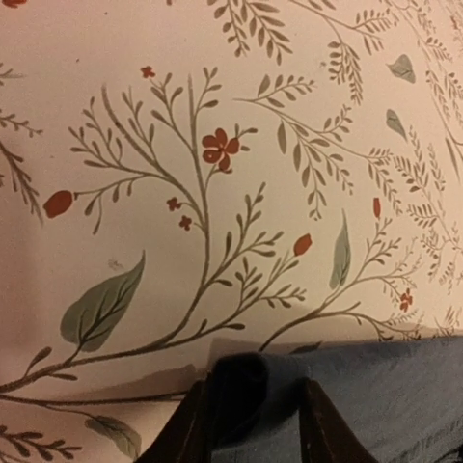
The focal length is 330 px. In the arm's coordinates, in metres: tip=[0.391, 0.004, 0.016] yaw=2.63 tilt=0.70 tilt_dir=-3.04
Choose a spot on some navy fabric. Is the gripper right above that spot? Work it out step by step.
Navy fabric: pixel (417, 400)
Spot straight below the gripper: (248, 388)
Offset right in the picture ≈ 0.150 m
Offset up in the picture ≈ -0.079 m
Picture right, in the arm's axes = (cos(yaw), sin(yaw)) = (cos(2.63), sin(2.63)) = (-0.872, 0.490)
Picture up, in the arm's axes = (-sin(yaw), cos(yaw)) = (-0.490, -0.872)
Move = offset right × picture right + offset up × picture up = 0.150 × (-0.872, 0.490) + (-0.079) × (-0.490, -0.872) = (-0.092, 0.142) m
Target = tip + move = (0.391, 0.004) + (-0.092, 0.142) = (0.299, 0.146) m
Length of the move = √((-0.092)² + 0.142²) = 0.169 m
Lined up (within 0.02 m)? 0.169 ≥ 0.02, so no
